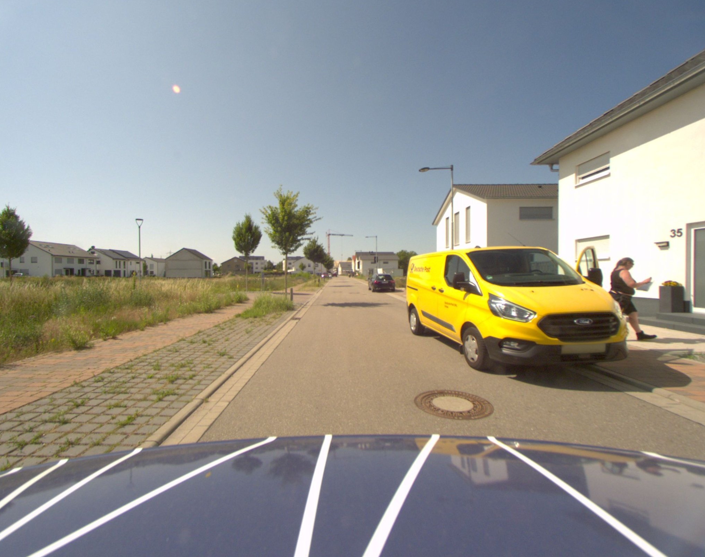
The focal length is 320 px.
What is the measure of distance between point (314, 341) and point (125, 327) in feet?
16.1

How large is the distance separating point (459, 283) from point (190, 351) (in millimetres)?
5639

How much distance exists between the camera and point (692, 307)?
839 cm

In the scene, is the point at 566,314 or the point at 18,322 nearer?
the point at 566,314

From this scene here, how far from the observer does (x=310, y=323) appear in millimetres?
10917

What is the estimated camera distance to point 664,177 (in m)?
8.94

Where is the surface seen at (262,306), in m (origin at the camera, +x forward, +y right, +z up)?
(13.11, -3.83, -1.18)

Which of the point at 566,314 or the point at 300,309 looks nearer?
the point at 566,314

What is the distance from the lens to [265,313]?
12198 millimetres

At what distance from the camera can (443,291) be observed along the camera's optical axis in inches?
241

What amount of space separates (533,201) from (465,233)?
4.16 m

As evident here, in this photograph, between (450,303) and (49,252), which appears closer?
(450,303)

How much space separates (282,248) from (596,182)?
12.9 metres

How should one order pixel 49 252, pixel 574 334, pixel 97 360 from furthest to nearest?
pixel 49 252
pixel 97 360
pixel 574 334

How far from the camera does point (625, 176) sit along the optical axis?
10.0 meters

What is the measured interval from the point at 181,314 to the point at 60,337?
475 centimetres

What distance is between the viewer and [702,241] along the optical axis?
815 cm

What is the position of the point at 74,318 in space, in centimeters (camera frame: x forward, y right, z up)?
(876, -822, -118)

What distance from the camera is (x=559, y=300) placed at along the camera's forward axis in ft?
15.1

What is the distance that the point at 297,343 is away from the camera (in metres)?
7.80

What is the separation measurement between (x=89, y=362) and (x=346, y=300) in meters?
14.1

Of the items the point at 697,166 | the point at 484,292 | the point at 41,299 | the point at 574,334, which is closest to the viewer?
the point at 574,334

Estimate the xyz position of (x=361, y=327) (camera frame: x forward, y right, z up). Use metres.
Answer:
(10.01, 0.25, -1.52)
